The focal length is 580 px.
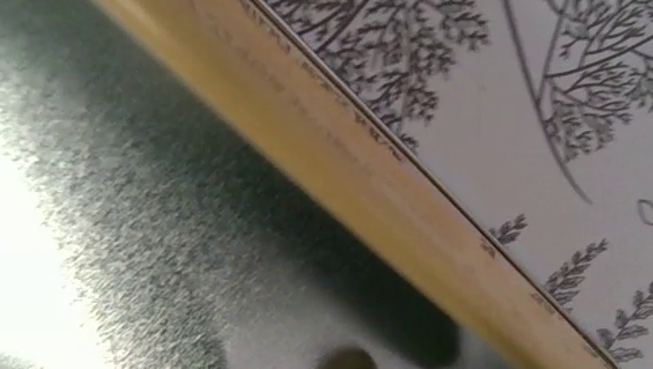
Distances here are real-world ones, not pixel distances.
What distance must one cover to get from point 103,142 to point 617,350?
0.336ft

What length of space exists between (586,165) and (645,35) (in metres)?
0.02

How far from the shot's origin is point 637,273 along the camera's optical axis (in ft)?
0.35

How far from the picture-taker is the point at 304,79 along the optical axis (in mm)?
84

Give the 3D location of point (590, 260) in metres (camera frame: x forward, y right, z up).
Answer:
(0.104, 0.049, -0.014)

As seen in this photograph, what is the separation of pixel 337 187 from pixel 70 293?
0.04 meters

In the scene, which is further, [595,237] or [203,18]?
[595,237]

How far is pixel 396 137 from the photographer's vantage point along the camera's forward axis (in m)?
0.09

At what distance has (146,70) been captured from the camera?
8.0 centimetres

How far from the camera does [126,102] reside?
0.265ft

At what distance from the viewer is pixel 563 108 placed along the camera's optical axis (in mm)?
93

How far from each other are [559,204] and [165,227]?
0.214ft

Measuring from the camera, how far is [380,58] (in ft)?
0.28

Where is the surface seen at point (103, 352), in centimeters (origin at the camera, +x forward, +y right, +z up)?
(9.3, -3.6, -2.7)

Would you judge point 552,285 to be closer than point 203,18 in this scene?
No

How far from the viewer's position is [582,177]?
0.321ft

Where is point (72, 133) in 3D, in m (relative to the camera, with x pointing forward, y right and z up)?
(0.081, -0.035, 0.007)

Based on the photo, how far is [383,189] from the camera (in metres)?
0.09

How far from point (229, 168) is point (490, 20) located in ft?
0.14

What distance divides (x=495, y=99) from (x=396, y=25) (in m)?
0.02
